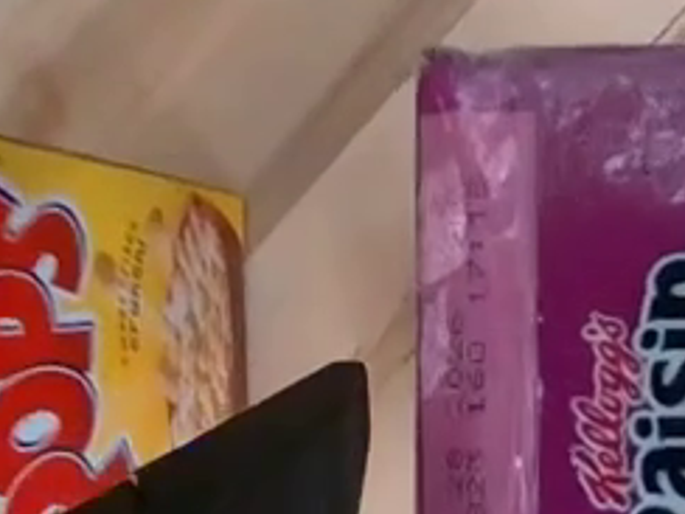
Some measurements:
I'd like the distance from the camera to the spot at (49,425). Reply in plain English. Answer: About 15.3cm from the camera.
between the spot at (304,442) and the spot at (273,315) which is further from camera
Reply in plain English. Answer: The spot at (273,315) sits farther back.
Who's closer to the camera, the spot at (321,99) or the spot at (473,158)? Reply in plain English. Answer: That would be the spot at (473,158).
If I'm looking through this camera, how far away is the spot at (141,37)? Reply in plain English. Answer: Around 23.6cm.
